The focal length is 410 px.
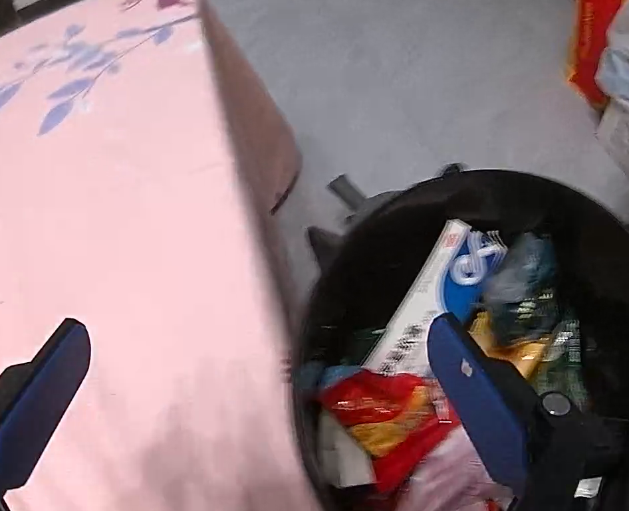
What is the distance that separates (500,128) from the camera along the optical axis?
81.9 centimetres

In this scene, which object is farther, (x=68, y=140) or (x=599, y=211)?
(x=68, y=140)

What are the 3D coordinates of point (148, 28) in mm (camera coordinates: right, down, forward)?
(-166, -229, 346)

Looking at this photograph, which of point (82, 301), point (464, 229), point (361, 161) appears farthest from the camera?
point (361, 161)

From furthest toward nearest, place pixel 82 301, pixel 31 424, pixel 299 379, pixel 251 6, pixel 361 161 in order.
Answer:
pixel 251 6 → pixel 361 161 → pixel 82 301 → pixel 299 379 → pixel 31 424

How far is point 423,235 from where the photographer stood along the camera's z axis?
0.794 feet

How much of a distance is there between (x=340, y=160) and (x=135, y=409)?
685 mm

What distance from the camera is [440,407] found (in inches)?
8.64

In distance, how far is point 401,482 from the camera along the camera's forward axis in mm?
199

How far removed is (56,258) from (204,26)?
26.7 centimetres

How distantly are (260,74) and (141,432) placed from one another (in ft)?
3.127

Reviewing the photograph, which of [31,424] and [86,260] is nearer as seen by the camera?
[31,424]

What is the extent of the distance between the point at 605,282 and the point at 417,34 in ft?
3.353

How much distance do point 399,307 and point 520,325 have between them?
85mm

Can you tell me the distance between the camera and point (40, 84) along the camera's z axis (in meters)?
0.317

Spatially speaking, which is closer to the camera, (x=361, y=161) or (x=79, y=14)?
(x=79, y=14)

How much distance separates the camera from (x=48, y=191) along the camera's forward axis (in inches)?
9.54

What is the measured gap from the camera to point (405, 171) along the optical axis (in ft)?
2.523

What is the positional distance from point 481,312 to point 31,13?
2.122 metres

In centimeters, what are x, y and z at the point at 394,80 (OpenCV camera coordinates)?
(20.2, -41.5, 91.2)

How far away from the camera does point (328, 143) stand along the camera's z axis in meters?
0.816

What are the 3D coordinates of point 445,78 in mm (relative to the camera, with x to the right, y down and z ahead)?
(336, -422, 910)

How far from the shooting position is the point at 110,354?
0.186m
